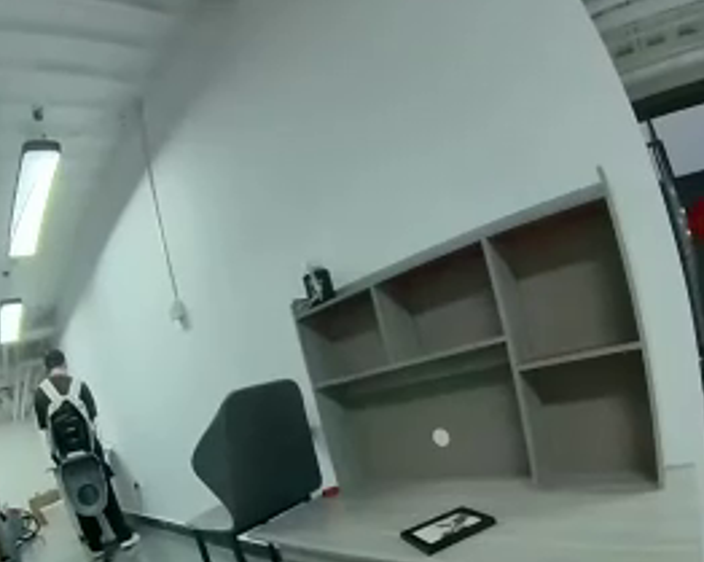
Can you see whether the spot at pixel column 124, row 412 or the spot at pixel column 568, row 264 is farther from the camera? the spot at pixel column 124, row 412
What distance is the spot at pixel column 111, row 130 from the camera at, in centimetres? 251.8 centimetres
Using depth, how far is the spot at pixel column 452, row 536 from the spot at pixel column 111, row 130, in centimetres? 294.0 centimetres
